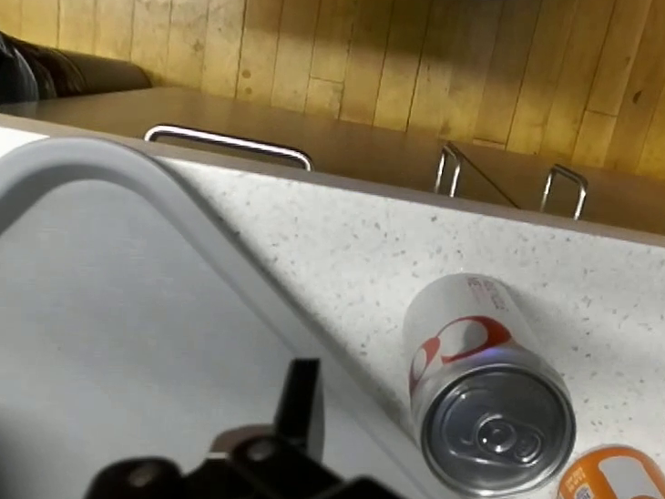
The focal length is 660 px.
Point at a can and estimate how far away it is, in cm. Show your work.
Location: (494, 429)
Endpoints: (412, 419), (541, 357)
Size in pixels = √((541 - 412)² + (419 - 357)²) = 143 px
Actual size ≈ 5.0 cm
Depth = focal length · actual size / size in pixels = 660 · 5.0 / 143 = 23.1 cm
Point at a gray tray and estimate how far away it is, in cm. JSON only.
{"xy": [76, 312], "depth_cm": 31.8}
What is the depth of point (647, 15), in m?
1.10
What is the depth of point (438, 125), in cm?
114.7
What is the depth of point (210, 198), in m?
0.30
